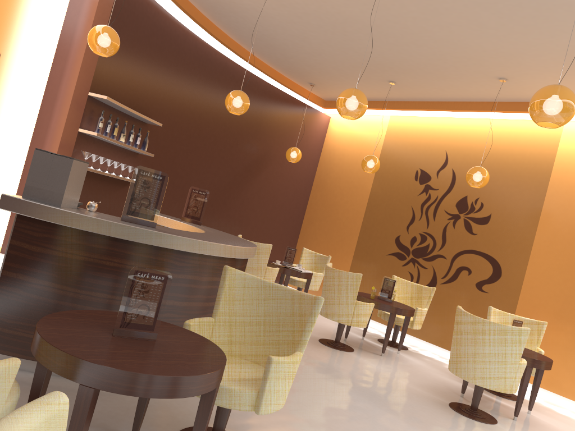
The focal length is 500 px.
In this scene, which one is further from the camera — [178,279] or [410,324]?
[410,324]

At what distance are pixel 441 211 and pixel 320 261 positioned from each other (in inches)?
92.7

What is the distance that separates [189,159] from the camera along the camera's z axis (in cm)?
808

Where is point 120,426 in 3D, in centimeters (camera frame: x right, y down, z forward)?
(-97, 122, 289)

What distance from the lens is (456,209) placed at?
26.9ft

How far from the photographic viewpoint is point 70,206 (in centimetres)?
344

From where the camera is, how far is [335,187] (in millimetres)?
10109

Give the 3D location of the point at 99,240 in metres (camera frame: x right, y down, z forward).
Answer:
(-1.26, 0.17, 3.32)

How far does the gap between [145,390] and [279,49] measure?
22.2 ft

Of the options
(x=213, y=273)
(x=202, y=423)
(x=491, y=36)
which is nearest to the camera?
(x=202, y=423)

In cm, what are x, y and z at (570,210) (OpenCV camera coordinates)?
(397, -7, 700)

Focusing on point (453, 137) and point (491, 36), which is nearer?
point (491, 36)

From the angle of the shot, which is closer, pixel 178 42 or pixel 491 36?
pixel 491 36

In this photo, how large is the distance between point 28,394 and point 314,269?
21.7 ft

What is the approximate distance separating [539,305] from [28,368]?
6.47 meters

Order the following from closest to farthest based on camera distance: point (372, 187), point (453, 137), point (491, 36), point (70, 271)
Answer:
point (70, 271)
point (491, 36)
point (453, 137)
point (372, 187)

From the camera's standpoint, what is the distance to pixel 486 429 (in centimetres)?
467

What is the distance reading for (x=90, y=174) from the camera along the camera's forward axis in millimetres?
6285

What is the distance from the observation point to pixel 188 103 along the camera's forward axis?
7791mm

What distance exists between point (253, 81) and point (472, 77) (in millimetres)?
3784

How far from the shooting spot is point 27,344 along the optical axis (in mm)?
3244

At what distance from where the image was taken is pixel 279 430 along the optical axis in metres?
3.42

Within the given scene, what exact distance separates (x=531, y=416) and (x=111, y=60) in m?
6.44
